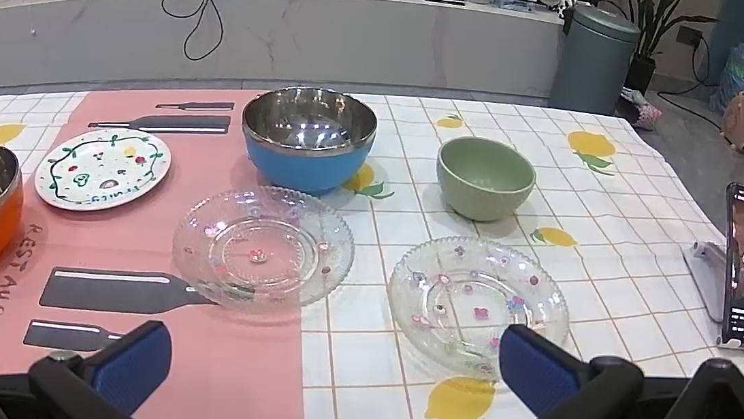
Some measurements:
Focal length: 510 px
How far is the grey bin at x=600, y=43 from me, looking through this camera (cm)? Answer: 137.1cm
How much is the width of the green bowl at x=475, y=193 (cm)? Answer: 8.6cm
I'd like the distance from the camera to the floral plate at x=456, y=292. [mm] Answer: 393mm
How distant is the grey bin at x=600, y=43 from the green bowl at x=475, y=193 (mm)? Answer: 1271mm
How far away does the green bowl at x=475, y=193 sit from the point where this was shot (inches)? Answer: 16.8in
